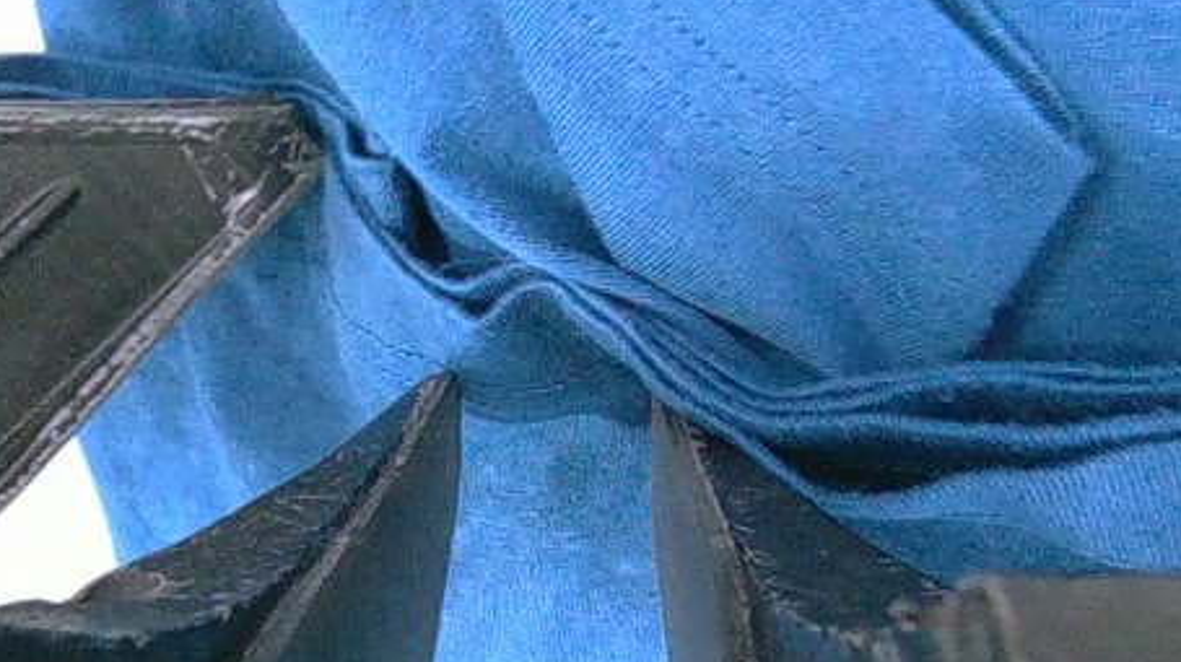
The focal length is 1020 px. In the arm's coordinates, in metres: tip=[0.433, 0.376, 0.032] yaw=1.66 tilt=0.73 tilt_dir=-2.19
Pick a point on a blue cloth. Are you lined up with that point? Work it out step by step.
Blue cloth: at (860, 58)
Spot straight below the gripper: (553, 398)
Gap right in the image ≈ 0.041 m
Gap up in the image ≈ 0.056 m
Image right, in the arm's axes = (cos(yaw), sin(yaw)) = (cos(1.66), sin(1.66)) = (-0.089, 0.996)
Image up, in the arm's axes = (-sin(yaw), cos(yaw)) = (-0.996, -0.089)
Move = gap right × image right + gap up × image up = 0.041 × (-0.089, 0.996) + 0.056 × (-0.996, -0.089) = (-0.059, 0.036) m
Goal = tip + move = (0.433, 0.376) + (-0.059, 0.036) = (0.374, 0.412) m
Length of the move = √((-0.059)² + 0.036²) = 0.069 m
Lined up (within 0.02 m)? 0.069 ≥ 0.02, so no
